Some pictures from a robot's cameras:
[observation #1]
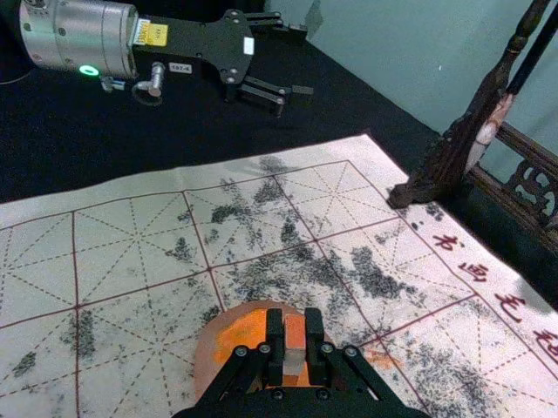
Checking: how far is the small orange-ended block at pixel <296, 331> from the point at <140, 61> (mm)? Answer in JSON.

{"result_mm": 244}

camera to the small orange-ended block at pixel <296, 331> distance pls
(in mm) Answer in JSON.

{"result_mm": 154}

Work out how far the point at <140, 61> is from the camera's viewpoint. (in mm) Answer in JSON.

{"result_mm": 276}

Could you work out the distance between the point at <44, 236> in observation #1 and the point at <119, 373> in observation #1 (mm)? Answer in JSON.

{"result_mm": 145}

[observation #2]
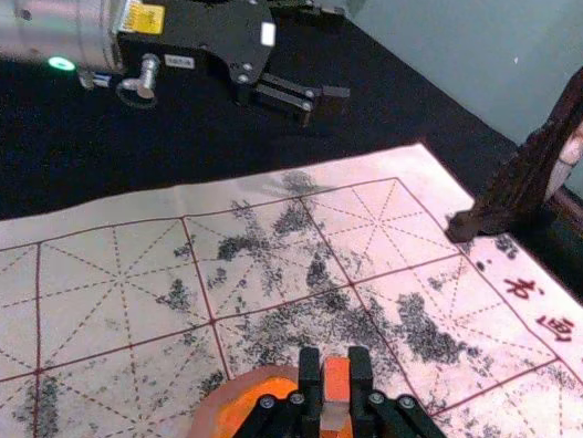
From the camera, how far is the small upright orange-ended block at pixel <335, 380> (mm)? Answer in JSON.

{"result_mm": 153}

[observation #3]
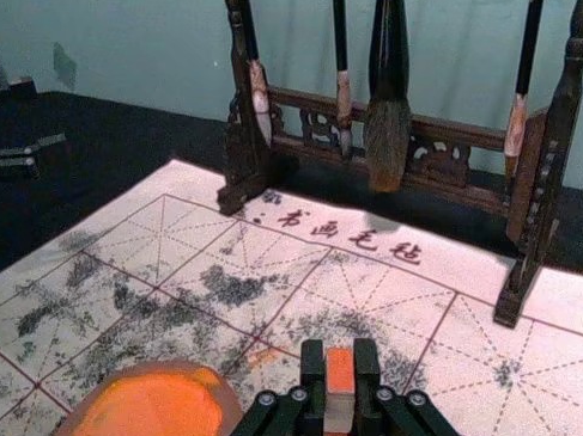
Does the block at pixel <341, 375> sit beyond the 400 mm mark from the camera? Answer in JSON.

{"result": false}

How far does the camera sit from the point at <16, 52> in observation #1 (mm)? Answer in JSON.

{"result_mm": 268}

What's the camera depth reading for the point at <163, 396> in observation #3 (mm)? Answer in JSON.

{"result_mm": 267}

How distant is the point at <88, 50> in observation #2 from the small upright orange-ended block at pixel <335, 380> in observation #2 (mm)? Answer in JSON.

{"result_mm": 243}

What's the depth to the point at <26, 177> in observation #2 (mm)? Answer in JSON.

{"result_mm": 366}

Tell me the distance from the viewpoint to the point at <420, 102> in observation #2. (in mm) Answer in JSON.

{"result_mm": 511}

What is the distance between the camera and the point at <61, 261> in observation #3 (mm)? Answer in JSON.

{"result_mm": 413}

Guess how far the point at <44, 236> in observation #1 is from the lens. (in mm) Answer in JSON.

{"result_mm": 290}

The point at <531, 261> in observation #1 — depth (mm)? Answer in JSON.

{"result_mm": 310}

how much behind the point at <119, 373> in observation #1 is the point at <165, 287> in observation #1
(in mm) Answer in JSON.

{"result_mm": 47}

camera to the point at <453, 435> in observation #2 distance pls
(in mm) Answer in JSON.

{"result_mm": 232}

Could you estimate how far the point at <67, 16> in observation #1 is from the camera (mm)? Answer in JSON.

{"result_mm": 252}

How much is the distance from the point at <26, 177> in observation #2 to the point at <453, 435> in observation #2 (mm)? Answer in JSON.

{"result_mm": 368}

